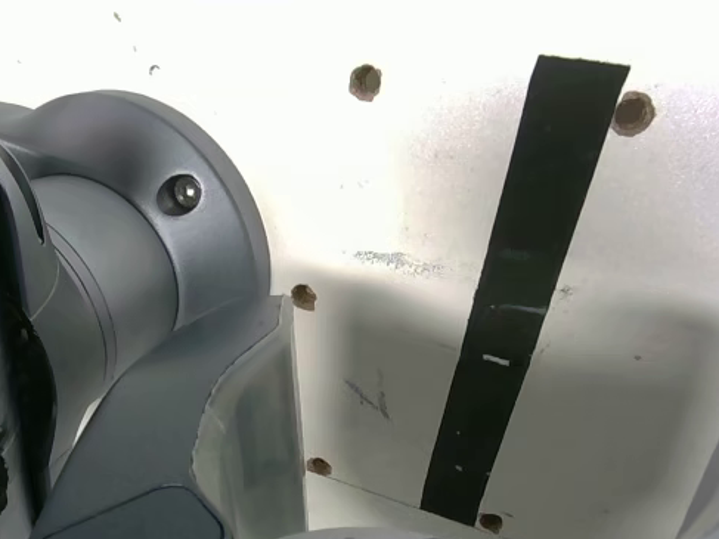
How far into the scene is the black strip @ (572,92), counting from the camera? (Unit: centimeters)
roughly 13.4 centimeters
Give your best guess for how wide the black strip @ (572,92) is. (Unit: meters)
roughly 0.019 meters
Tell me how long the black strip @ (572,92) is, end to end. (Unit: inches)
roughly 5.8 inches
